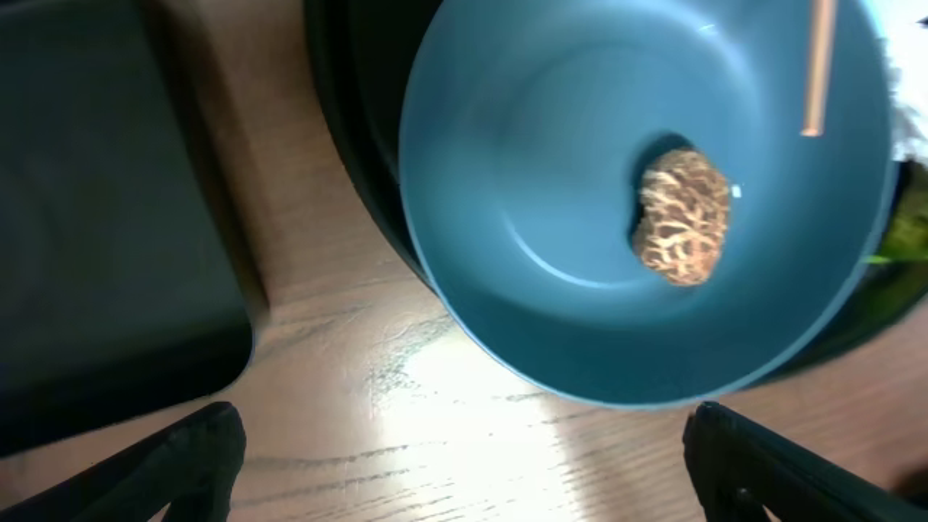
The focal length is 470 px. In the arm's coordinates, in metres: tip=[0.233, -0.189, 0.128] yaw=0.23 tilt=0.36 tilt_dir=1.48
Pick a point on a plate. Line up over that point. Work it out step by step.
Plate: at (582, 218)
Where the gripper would land: (432, 297)
Gap right in the picture ≈ 0.072 m
Gap up in the picture ≈ 0.040 m
Picture right, in the arm's axes = (cos(yaw), sin(yaw)) = (cos(0.23), sin(0.23)) = (0.974, 0.228)
Picture up, in the arm's axes = (-sin(yaw), cos(yaw)) = (-0.228, 0.974)
Move = gap right · picture right + gap up · picture up = 0.072 · (0.974, 0.228) + 0.040 · (-0.228, 0.974) = (0.061, 0.055) m
Goal = tip + move = (0.233, -0.189) + (0.061, 0.055) = (0.294, -0.134) m
Distance to move = √(0.061² + 0.055²) = 0.082 m
Lined up already (within 0.02 m)? 0.082 ≥ 0.02, so no
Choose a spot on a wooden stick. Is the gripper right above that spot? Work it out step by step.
Wooden stick: at (821, 65)
Where the gripper would land: (432, 297)
Gap right in the picture ≈ 0.163 m
Gap up in the picture ≈ 0.107 m
Picture right, in the arm's axes = (cos(yaw), sin(yaw)) = (cos(0.23), sin(0.23)) = (0.974, 0.228)
Picture up, in the arm's axes = (-sin(yaw), cos(yaw)) = (-0.228, 0.974)
Move = gap right · picture right + gap up · picture up = 0.163 · (0.974, 0.228) + 0.107 · (-0.228, 0.974) = (0.134, 0.141) m
Goal = tip + move = (0.233, -0.189) + (0.134, 0.141) = (0.367, -0.048) m
Distance to move = √(0.134² + 0.141²) = 0.195 m
Lined up (within 0.02 m)? 0.195 ≥ 0.02, so no
